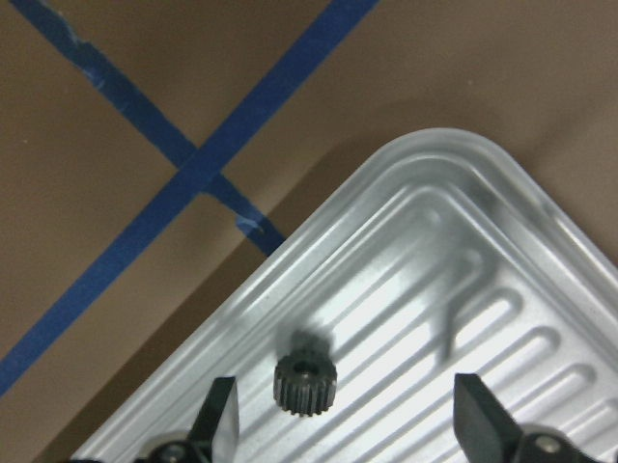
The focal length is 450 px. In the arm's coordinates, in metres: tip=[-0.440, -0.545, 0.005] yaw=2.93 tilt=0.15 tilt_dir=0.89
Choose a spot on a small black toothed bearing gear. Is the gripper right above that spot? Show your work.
Small black toothed bearing gear: pixel (305, 373)
Spot straight below the gripper: (343, 383)
Error right in the image ~ -0.013 m
Error up in the image ~ 0.010 m
Image right, in the arm's axes = (cos(yaw), sin(yaw)) = (cos(2.93), sin(2.93)) = (-0.978, 0.210)
Image up, in the arm's axes = (-sin(yaw), cos(yaw)) = (-0.210, -0.978)
Move = error right * image right + error up * image up = -0.013 * (-0.978, 0.210) + 0.010 * (-0.210, -0.978) = (0.011, -0.013) m
Target = tip + move = (-0.440, -0.545) + (0.011, -0.013) = (-0.429, -0.558) m
Length of the move = sqrt(0.011**2 + (-0.013)**2) = 0.017 m
Lined up (within 0.02 m)? 0.017 < 0.02, so yes
